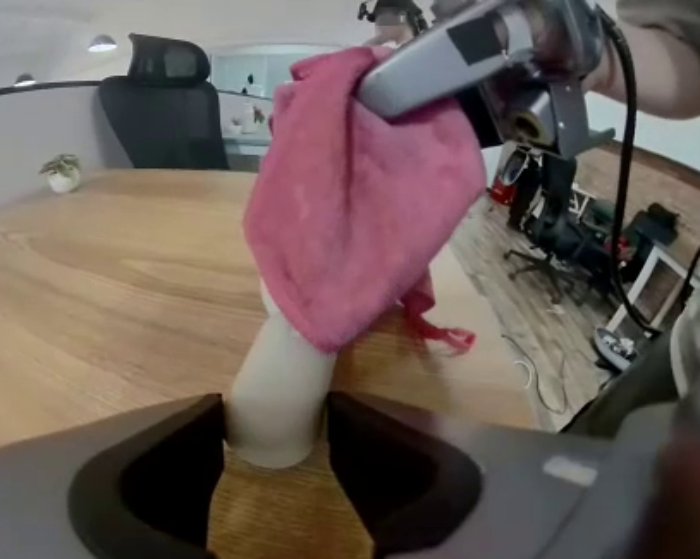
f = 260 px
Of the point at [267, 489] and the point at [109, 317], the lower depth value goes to the point at [267, 489].
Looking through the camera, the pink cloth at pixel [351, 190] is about 11 cm away.
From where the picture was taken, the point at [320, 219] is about 10 cm away.
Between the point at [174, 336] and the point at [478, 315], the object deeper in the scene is the point at [478, 315].
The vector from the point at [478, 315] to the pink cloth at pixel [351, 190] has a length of 17 cm.
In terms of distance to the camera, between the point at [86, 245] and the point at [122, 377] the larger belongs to the point at [86, 245].
